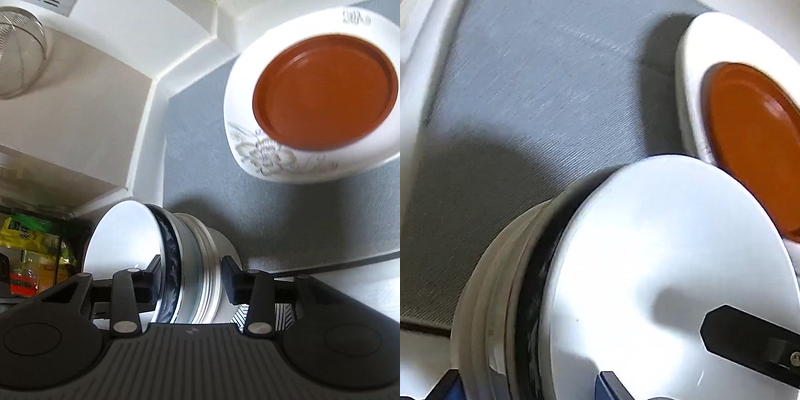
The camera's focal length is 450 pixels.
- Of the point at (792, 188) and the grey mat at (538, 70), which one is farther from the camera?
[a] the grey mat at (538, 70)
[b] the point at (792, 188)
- b
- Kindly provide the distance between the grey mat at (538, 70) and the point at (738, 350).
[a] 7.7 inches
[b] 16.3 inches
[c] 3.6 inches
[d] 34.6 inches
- a
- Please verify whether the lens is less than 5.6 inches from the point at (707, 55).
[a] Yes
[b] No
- b
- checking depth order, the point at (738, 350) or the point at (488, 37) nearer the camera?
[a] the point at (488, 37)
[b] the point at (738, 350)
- b
